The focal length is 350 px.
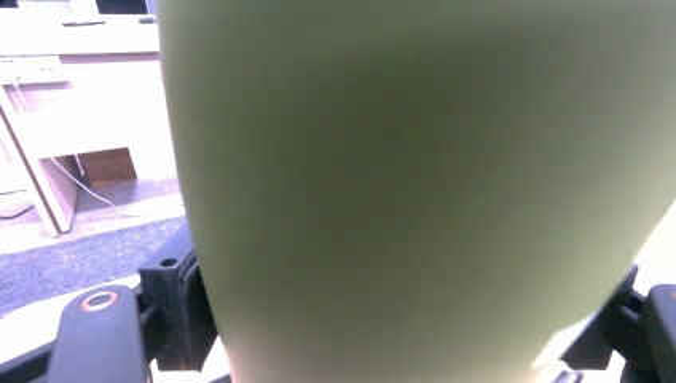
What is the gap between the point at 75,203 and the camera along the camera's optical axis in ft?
5.256

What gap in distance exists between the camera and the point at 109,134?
135.1cm

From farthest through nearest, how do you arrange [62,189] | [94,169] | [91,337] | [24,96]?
[94,169] > [62,189] > [24,96] > [91,337]

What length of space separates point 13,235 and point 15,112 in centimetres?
55.7

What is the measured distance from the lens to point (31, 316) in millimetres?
322

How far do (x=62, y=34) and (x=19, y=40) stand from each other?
0.111 m

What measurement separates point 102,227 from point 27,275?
301mm

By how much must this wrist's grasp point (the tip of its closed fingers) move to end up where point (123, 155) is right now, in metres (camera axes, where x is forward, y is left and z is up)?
(1.610, 1.085, 0.189)

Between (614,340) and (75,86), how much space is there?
1.558 metres

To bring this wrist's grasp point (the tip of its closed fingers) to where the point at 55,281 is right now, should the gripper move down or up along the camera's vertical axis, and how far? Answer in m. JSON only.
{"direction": "down", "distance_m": 0.309}

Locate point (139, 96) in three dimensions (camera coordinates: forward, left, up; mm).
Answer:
(1333, 770, 369)

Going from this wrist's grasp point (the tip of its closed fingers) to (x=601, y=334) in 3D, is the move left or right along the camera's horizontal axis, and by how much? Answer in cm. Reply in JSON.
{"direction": "right", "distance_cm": 4.6}

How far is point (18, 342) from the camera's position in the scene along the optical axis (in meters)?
0.298

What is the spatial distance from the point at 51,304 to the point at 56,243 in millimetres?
1349

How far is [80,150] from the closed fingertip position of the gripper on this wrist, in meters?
1.589

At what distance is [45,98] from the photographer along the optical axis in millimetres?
1187

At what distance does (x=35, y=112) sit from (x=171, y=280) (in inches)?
61.05

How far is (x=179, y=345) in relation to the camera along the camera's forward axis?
0.072 metres

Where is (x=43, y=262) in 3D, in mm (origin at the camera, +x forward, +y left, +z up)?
(1285, 1102, -264)

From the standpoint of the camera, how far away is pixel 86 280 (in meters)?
1.216

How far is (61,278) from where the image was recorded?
3.996 ft

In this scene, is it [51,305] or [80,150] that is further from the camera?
[80,150]

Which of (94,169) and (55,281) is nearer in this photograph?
(55,281)

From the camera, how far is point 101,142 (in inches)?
53.32

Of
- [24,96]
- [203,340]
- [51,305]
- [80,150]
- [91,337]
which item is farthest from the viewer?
[80,150]

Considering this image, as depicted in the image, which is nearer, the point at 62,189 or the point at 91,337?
the point at 91,337

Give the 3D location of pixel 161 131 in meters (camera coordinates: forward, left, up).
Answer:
(1.449, 0.742, 0.253)
